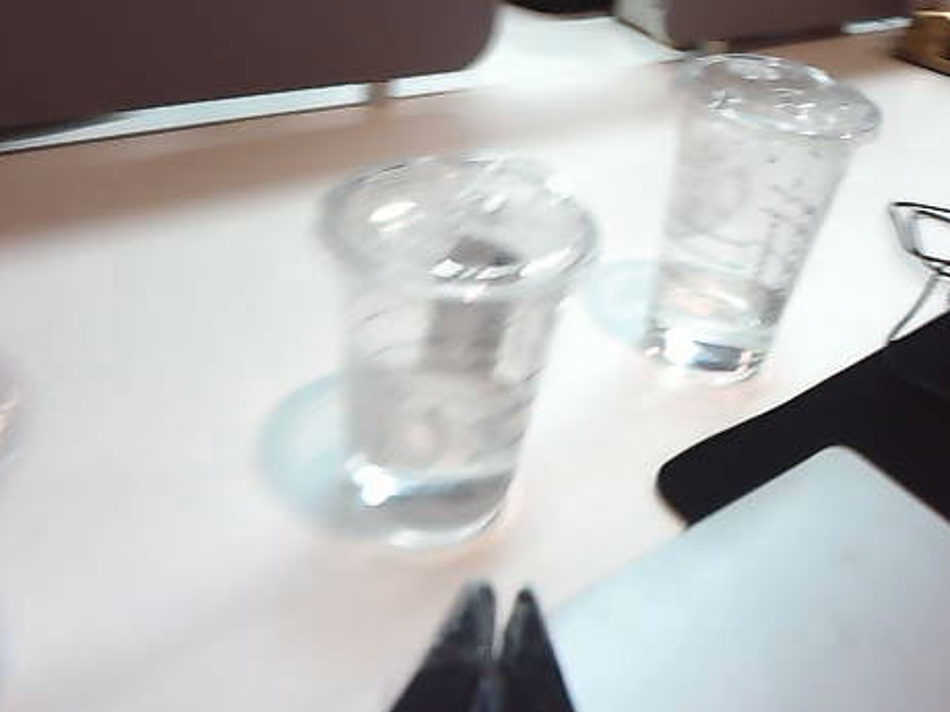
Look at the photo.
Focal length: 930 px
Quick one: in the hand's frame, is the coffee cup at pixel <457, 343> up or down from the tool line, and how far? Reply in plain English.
Move the gripper 97 millimetres down.

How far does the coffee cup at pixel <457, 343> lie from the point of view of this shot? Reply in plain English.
I'd estimate 307 millimetres.

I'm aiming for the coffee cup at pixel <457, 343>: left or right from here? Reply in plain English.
Left.

